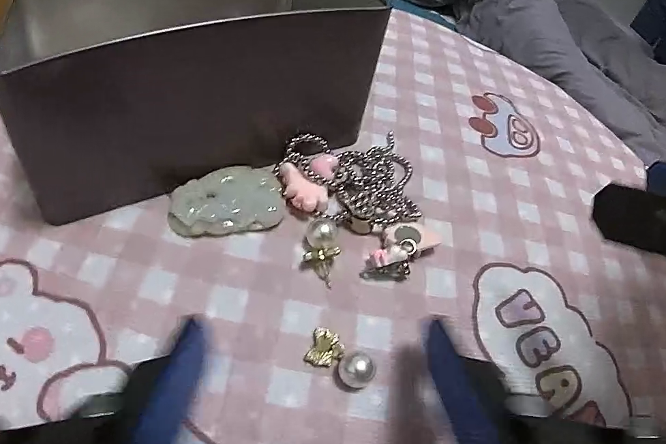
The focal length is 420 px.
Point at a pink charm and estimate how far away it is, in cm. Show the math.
Location: (306, 195)
Opposite edges: (280, 176), (325, 209)
Size in pixels = √((325 − 280)² + (209 − 176)²) = 56 px
Actual size ≈ 2.2 cm
Depth = focal length × actual size ÷ size in pixels = 420 × 2.2 ÷ 56 = 16.5 cm
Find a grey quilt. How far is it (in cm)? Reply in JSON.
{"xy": [522, 13], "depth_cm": 75.7}
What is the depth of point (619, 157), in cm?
23.8
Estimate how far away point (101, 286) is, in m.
0.127
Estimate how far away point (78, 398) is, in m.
0.102
